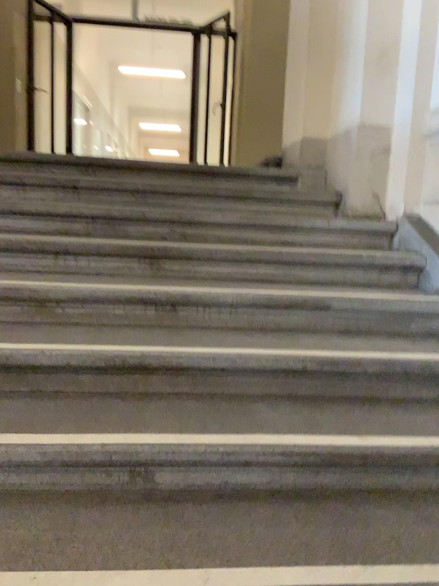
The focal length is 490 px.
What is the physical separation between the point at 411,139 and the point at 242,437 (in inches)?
69.9

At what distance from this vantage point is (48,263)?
201cm

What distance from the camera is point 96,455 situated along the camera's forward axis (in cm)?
121

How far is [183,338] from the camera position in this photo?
1.67 metres

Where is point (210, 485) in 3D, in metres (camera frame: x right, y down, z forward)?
(-0.03, 0.50, 1.28)

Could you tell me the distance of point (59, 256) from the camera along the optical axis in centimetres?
207

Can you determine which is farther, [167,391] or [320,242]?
[320,242]

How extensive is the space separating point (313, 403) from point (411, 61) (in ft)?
5.67

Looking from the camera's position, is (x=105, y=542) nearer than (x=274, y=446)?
Yes

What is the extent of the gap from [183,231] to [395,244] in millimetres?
1039

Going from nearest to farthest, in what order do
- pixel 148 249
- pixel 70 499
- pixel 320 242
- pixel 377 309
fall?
pixel 70 499
pixel 377 309
pixel 148 249
pixel 320 242

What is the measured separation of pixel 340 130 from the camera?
9.47 feet

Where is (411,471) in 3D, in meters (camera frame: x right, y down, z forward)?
(0.52, 0.49, 1.32)

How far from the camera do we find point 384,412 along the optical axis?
1.49m

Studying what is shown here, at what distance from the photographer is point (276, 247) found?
232 cm

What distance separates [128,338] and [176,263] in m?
0.55

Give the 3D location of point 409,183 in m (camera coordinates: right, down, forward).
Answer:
(0.92, -0.53, 2.39)

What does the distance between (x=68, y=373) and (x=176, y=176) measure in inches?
59.2

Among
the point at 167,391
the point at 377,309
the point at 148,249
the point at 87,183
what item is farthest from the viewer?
the point at 87,183

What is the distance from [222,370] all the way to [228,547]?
57 cm

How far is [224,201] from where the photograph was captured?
2.65 meters

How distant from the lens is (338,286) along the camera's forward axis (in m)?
2.09
